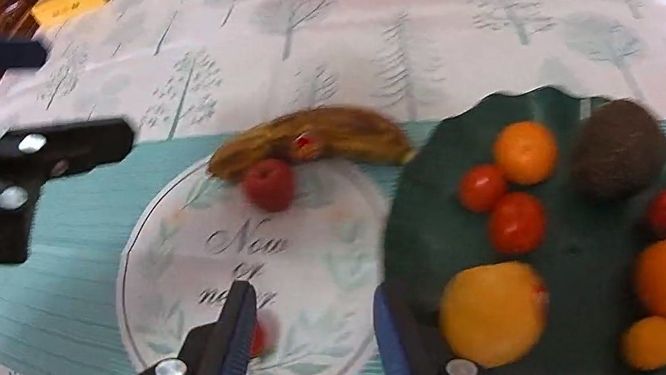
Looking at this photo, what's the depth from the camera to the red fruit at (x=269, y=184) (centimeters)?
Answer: From where the picture was taken, the red fruit at (x=269, y=184) is about 26.5 cm away.
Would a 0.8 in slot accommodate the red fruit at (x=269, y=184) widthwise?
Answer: No
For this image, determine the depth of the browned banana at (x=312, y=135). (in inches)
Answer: Relative to the camera, the browned banana at (x=312, y=135) sits at a depth of 10.8 in.
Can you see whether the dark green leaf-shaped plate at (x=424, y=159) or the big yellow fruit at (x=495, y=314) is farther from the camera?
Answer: Out of the dark green leaf-shaped plate at (x=424, y=159) and the big yellow fruit at (x=495, y=314), the one further from the camera is the dark green leaf-shaped plate.
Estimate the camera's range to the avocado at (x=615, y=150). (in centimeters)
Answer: From where the picture was taken, the avocado at (x=615, y=150) is about 19.2 cm away.
